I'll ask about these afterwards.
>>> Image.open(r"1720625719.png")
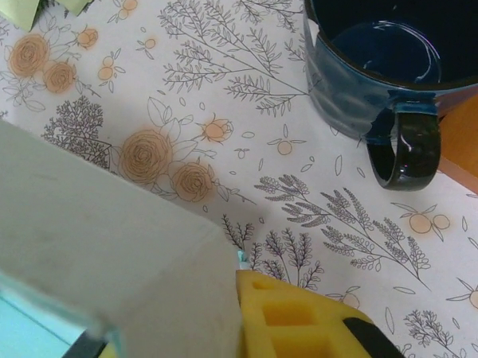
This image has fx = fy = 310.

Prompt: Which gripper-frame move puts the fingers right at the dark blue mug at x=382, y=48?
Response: right 9.8 cm, then up 5.8 cm, then forward 13.6 cm

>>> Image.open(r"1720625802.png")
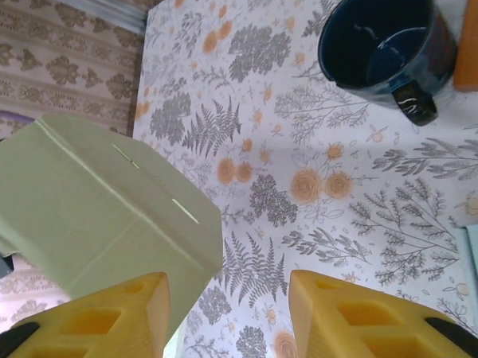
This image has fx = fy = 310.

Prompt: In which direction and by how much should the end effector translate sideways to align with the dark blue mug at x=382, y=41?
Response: right 15.6 cm

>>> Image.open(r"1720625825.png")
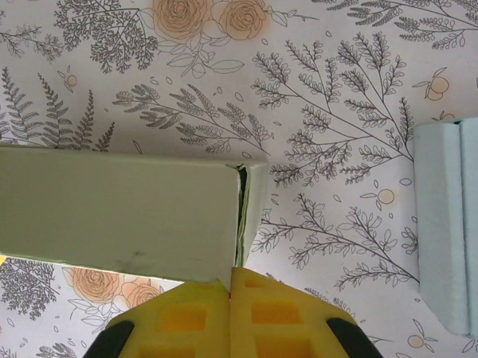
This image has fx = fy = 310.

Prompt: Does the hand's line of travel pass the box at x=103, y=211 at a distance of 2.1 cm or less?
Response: no

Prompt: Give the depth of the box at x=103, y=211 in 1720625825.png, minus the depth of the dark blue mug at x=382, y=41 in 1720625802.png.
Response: -21.2 cm

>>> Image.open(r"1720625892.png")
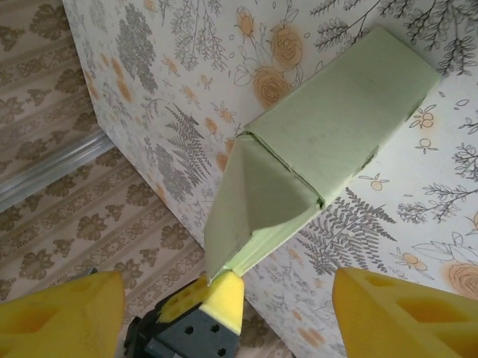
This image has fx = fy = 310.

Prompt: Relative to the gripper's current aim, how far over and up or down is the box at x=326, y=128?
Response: right 3.9 cm, then up 3.4 cm

